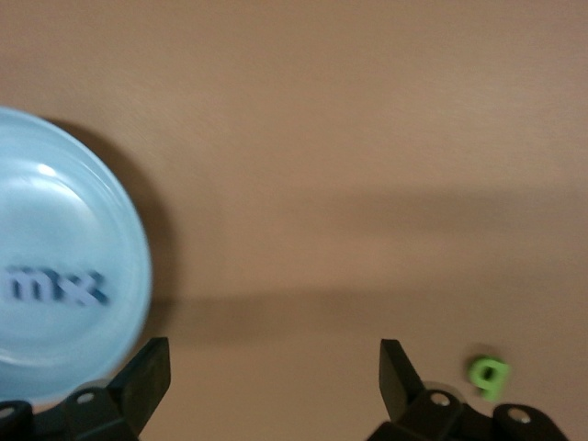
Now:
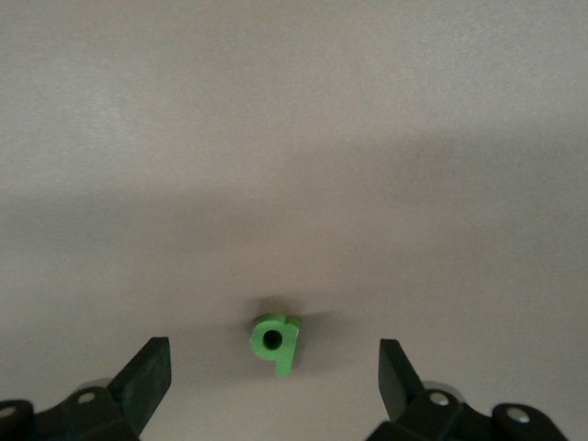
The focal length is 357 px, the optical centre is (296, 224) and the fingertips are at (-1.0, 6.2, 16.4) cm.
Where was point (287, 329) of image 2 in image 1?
[499, 366]
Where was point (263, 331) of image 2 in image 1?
[482, 366]
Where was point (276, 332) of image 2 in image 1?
[491, 367]
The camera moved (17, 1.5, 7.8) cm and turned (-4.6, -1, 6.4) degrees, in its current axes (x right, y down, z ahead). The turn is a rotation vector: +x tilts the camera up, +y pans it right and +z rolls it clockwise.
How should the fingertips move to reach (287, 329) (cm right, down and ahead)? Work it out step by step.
Match in image 1: (499, 366)
Lens distortion: small
Corrected for the turn = (499, 366) rotated by (4.6, 1, -6.4) degrees = (515, 312)
Parallax in x = 515 - 287 = 228 px
Pixels from centre = 515 - 296 = 219 px
Depth = (focal length × move right - pixels from centre × move ahead) / parallax = (357 × 17 - 219 × 7.8) / 228 = (6069 - 1708.2) / 228 = 4360.8 / 228 = 19.1 cm
Right of the camera = (x - centre x) × depth / focal length = (287 - 296) × 19.1 / 357 = -0.5 cm
Down from the camera = (y - centre y) × depth / focal length = (329 - 224) × 19.1 / 357 = 5.6 cm
From the fingertips = (right, down, depth) - fingertips = (-0.5, 5.6, 19.1) - (-1.0, 6.2, 16.4) = (0.5, -0.6, 2.7) cm
Between the fingers? no
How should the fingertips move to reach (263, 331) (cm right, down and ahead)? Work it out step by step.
Match in image 1: (482, 366)
Lens distortion: small
Corrected for the turn = (482, 366) rotated by (4.6, 1, -6.4) degrees = (498, 314)
Parallax in x = 498 - 263 = 235 px
Pixels from centre = 498 - 296 = 202 px
Depth = (focal length × move right - pixels from centre × move ahead) / parallax = (357 × 17 - 202 × 7.8) / 235 = (6069 - 1575.6) / 235 = 4493.4 / 235 = 19.1 cm
Right of the camera = (x - centre x) × depth / focal length = (263 - 296) × 19.1 / 357 = -1.8 cm
Down from the camera = (y - centre y) × depth / focal length = (331 - 224) × 19.1 / 357 = 5.7 cm
From the fingertips = (right, down, depth) - fingertips = (-1.8, 5.7, 19.1) - (-1.0, 6.2, 16.4) = (-0.8, -0.5, 2.7) cm
Between the fingers? no
